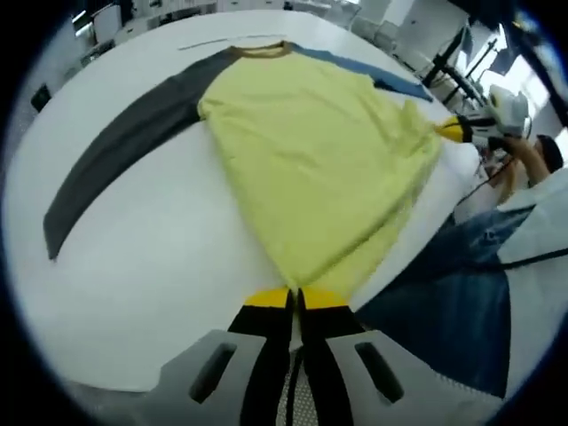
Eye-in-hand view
From where the camera is, is the spot at pixel <246, 79> the more distant one compared to the white table at <160, 266>? Answer in JSON.
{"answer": true}
Who is nearer to the camera, the spot at pixel <145, 295> or the yellow-bodied shirt at <311, 151>? Answer in JSON.
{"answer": "spot at pixel <145, 295>"}
Is the gap between the camera and the spot at pixel <343, 168> smaller than 0.07 metres? Answer in JSON.
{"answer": false}
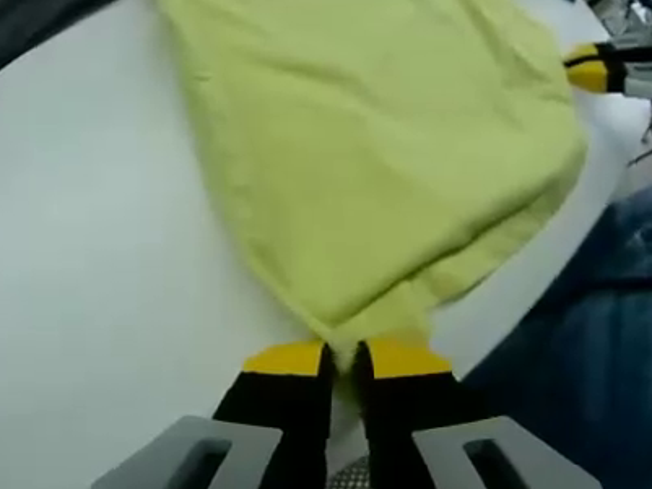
From where the camera is, is the spot at pixel <326, 320> the more distant one compared to the yellow shirt at <363, 90>? Answer in JSON.
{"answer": false}
Who is nearer to the camera, the spot at pixel <447, 176> or the spot at pixel <178, 236>? Answer in JSON.
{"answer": "spot at pixel <178, 236>"}
Is the gap between the camera and the spot at pixel <204, 403> smaller than 0.28 metres? Answer in JSON.
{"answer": true}
